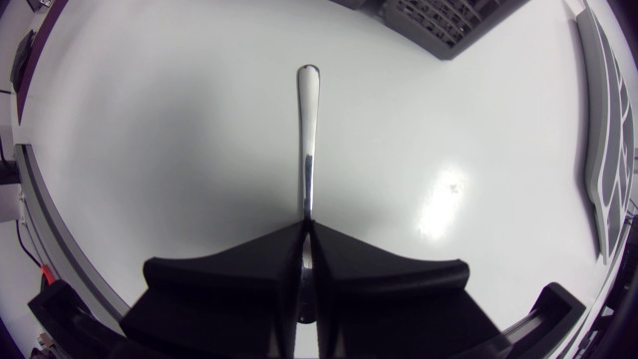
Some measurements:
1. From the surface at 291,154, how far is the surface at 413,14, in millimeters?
99 mm.
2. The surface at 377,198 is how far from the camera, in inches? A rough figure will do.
4 in.
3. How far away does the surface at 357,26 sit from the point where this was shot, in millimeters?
111 mm.
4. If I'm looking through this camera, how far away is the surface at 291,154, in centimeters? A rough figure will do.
11 cm.
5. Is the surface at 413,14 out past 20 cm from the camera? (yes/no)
No.
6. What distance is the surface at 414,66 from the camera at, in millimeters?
110 mm.
